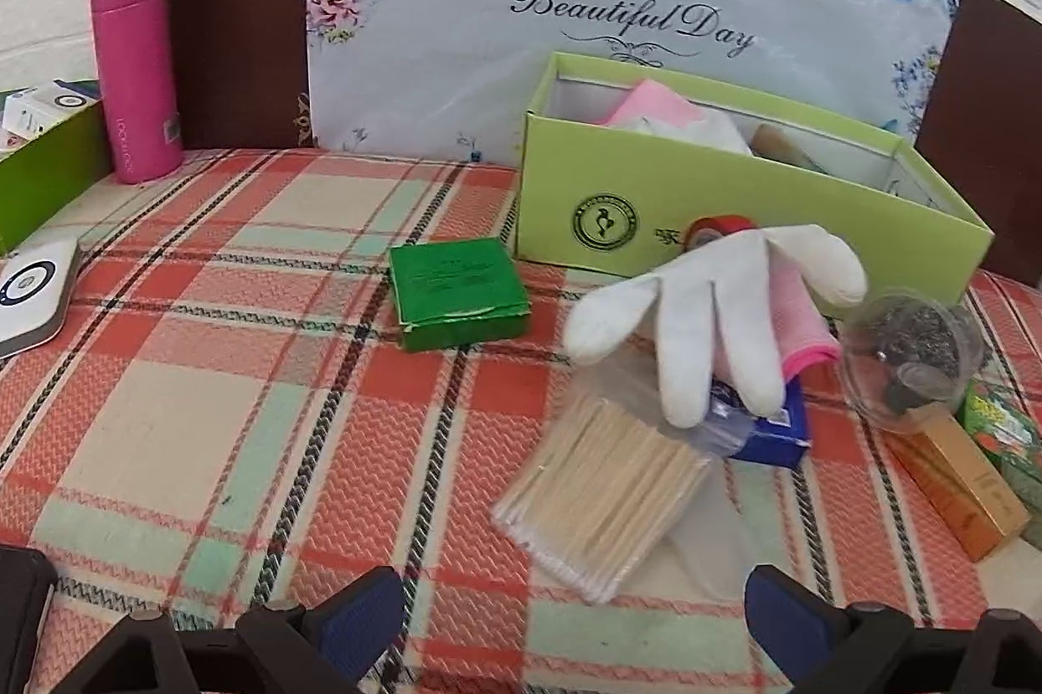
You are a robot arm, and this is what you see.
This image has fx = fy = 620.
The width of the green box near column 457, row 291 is 2.4 inches.
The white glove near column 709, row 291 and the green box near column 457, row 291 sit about 4.6 inches from each other.
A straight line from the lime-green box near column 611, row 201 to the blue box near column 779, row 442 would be 6.0 inches long.
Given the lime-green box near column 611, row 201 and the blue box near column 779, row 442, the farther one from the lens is the lime-green box.
